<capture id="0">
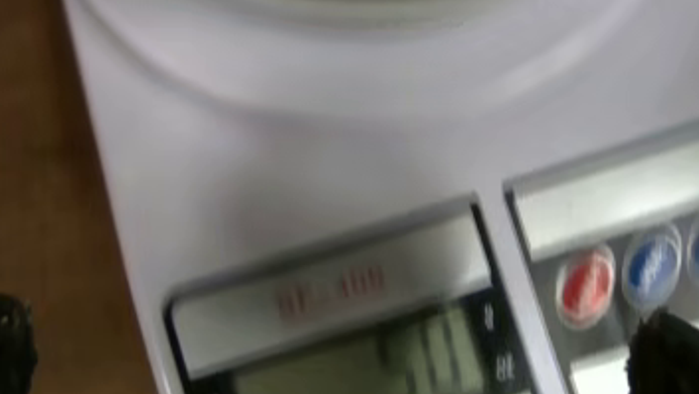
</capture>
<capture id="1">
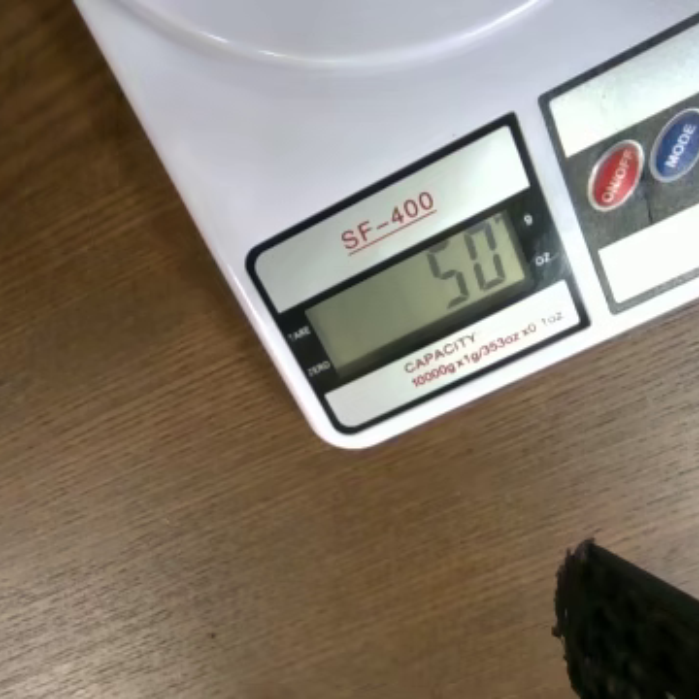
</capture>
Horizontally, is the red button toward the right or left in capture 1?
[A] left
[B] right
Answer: [B]
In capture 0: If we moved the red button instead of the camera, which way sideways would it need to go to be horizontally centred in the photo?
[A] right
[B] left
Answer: [B]
